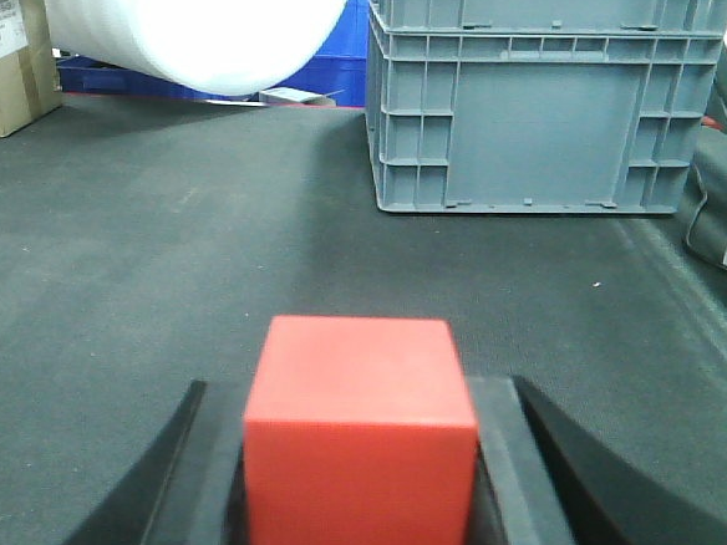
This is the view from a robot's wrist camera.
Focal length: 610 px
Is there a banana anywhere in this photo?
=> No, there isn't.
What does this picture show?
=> A bright red-orange block sits between the gripper's blurry fingers above a dark surface, with grey plastic crates, a white roll and a cardboard box in the background.
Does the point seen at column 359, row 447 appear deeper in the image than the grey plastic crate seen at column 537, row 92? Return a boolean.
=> false
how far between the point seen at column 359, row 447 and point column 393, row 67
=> roughly 28.1 inches
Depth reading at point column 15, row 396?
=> roughly 19.1 inches
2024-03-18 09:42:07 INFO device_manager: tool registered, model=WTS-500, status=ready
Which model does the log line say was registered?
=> The registered model is WTS-500.
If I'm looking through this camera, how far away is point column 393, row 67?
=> roughly 29.4 inches
